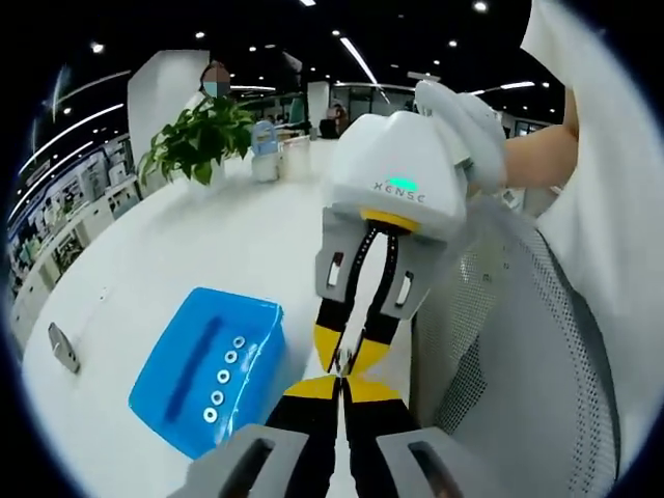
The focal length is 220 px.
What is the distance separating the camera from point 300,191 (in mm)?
572

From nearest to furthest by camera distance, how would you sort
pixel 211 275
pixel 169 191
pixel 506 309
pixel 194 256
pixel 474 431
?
pixel 474 431 → pixel 506 309 → pixel 211 275 → pixel 194 256 → pixel 169 191

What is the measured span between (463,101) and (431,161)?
3.2cm

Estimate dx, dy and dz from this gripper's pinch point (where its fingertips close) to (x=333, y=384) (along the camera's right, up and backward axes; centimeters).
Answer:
(-0.9, 0.2, 2.0)

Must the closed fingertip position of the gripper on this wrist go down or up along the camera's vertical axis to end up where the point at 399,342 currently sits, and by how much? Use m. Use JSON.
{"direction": "down", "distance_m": 0.026}

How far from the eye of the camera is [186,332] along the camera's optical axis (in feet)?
0.615

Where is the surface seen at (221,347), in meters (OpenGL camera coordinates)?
(-0.140, -0.091, -0.210)

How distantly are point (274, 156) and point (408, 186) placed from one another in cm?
64.7

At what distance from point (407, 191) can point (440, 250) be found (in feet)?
0.254

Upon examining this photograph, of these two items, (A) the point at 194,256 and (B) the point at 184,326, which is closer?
(B) the point at 184,326

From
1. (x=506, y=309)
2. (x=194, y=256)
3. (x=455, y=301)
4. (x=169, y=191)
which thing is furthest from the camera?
(x=169, y=191)

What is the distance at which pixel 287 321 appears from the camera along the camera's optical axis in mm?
250

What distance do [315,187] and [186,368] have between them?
0.549m

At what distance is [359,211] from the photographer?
80mm

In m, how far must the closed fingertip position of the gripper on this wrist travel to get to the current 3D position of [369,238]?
0.082

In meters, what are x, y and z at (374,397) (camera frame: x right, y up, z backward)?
(0.012, -0.054, -0.079)

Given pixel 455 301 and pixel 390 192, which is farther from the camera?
pixel 455 301

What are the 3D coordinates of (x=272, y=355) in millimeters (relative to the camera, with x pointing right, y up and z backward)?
(-69, -84, -190)

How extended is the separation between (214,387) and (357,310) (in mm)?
191

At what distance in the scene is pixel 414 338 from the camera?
26.2cm

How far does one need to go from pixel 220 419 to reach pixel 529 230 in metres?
0.356

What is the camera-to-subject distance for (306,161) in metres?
0.612

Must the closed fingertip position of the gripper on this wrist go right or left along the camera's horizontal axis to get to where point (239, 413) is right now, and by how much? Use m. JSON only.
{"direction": "left", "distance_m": 0.080}

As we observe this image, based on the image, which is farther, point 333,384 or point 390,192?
point 333,384

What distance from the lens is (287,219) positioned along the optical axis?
44.3cm

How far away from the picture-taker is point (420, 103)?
0.067 meters

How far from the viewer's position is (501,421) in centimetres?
11.3
